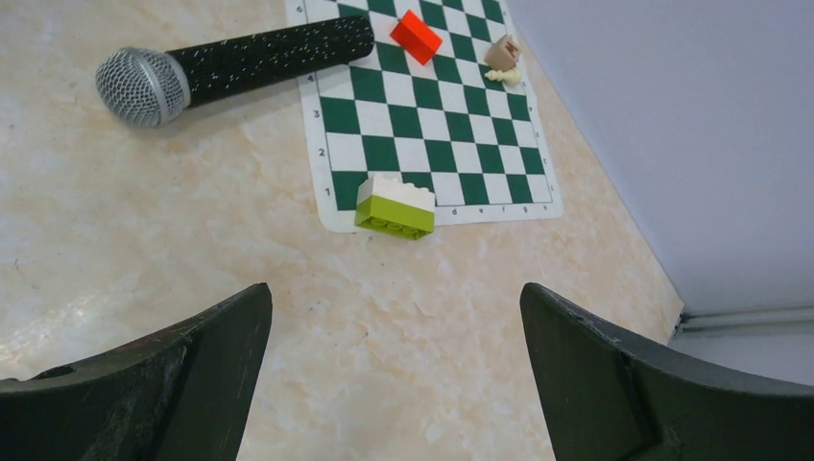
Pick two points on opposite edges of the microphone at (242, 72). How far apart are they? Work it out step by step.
Real span ≈ 22.6 cm
Opposite edges: (99, 92), (367, 55)
Apparent span = √((367 - 99)² + (92 - 55)²) = 271 px
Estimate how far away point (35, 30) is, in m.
0.279
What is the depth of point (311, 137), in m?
0.369
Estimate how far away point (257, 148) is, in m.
0.342
